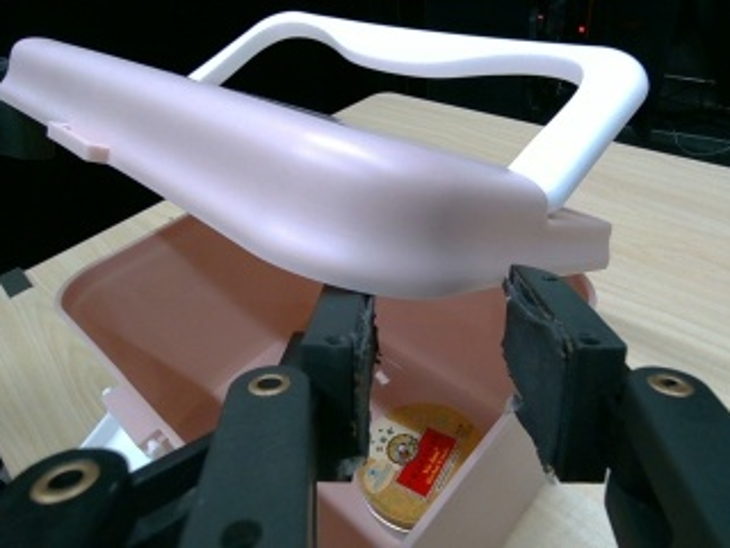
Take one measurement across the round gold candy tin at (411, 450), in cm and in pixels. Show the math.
Actual span: about 6.6 cm
Edge pixels: (370, 506), (444, 407)
Span in the image = sqrt((444 - 370)^2 + (506 - 407)^2) = 124 px
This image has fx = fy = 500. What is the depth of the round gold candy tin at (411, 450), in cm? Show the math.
Distance = focal length * actual span / span in the image = 500 * 6.6 / 124 = 26.6 cm
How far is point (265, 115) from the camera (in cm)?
8.9
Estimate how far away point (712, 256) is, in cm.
39.2
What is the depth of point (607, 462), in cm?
7.3
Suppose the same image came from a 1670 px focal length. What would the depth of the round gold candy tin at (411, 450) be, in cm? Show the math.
Distance = focal length * actual span / span in the image = 1670 * 6.6 / 124 = 88.9 cm
